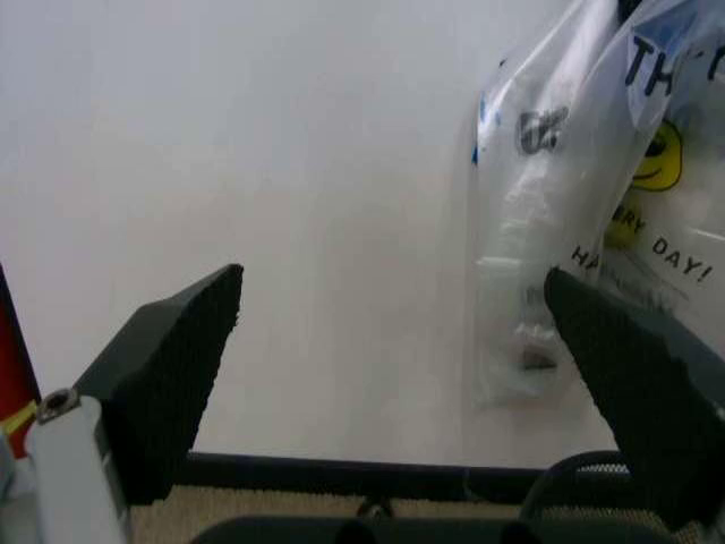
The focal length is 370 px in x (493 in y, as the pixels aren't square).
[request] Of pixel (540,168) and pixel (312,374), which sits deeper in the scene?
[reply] pixel (312,374)
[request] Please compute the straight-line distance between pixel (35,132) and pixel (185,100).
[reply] 7.6 in
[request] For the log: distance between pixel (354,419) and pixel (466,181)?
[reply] 12.0 in
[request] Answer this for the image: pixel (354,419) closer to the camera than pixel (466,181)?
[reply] no
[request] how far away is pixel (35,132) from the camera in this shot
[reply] 17.6 in
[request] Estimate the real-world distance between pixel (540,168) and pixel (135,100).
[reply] 18.5 in
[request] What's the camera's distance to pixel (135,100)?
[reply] 17.1 in
